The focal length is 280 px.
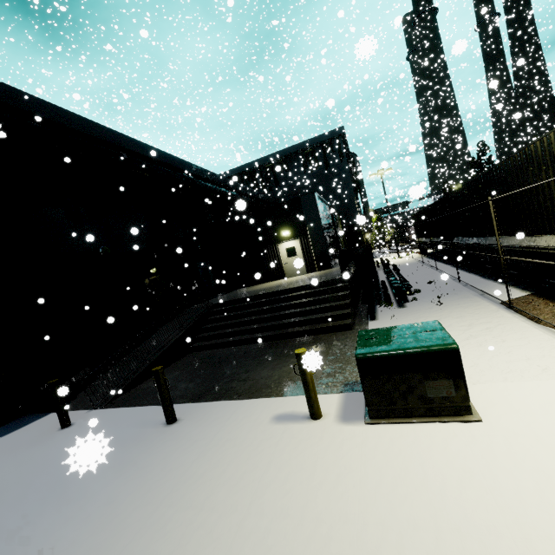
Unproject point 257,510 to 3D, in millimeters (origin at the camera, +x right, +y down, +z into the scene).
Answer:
(-220, 2624, 3127)

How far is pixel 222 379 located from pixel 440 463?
18.2 feet

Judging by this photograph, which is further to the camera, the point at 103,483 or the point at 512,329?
the point at 512,329

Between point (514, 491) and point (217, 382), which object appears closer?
point (514, 491)

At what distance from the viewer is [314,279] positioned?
667 centimetres

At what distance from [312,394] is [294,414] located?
0.69m

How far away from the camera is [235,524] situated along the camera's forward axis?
3.01 meters

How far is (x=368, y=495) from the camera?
9.75 ft

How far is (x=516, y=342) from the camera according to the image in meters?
5.86

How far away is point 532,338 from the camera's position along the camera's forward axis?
19.1 ft

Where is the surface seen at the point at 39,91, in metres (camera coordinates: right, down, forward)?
(-7.22, -5.64, 8.41)

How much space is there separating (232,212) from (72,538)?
23.4 metres

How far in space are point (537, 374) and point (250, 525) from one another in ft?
16.4

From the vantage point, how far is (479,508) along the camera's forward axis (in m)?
2.57

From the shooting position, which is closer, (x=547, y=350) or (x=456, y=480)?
(x=456, y=480)

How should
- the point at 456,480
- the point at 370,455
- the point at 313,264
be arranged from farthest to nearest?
the point at 313,264 > the point at 370,455 > the point at 456,480

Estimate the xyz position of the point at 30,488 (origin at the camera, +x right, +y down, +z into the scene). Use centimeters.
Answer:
(-408, 349, 459)

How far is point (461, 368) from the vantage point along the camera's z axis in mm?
3703

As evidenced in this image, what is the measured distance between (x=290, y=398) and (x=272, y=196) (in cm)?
3262

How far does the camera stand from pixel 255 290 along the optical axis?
15102 mm

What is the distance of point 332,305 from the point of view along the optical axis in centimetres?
1023

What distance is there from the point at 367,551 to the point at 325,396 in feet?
9.07

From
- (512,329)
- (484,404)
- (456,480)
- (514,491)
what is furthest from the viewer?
(512,329)
